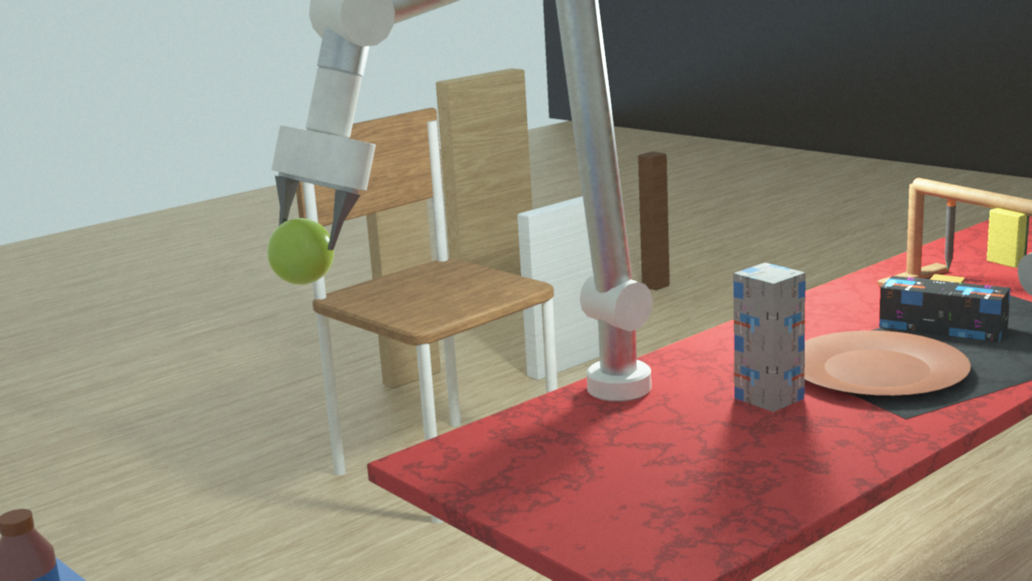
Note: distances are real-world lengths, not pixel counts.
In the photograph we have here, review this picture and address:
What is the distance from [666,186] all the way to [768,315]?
8.390 feet

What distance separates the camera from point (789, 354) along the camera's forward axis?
5.916 ft

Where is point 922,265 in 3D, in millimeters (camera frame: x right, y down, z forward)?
(781, -49, 2422)

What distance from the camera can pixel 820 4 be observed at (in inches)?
240.63

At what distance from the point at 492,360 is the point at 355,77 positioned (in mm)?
2349

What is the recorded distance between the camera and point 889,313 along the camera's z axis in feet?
6.87

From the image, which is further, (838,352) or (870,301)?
(870,301)

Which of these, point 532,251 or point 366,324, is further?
point 532,251

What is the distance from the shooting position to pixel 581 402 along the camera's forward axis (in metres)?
1.88

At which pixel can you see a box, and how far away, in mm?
(944,307), 2042 mm

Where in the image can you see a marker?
(949,232)

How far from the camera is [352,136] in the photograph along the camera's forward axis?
2.98 meters

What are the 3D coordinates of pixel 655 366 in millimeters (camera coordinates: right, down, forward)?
(222, 121, 2003)

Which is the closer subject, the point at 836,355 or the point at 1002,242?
the point at 836,355

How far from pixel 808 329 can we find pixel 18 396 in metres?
2.59

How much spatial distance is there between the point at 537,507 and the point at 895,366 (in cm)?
67.8

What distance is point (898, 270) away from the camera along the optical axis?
7.877ft

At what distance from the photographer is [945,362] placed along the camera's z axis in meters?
1.92

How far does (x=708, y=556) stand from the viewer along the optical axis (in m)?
1.44
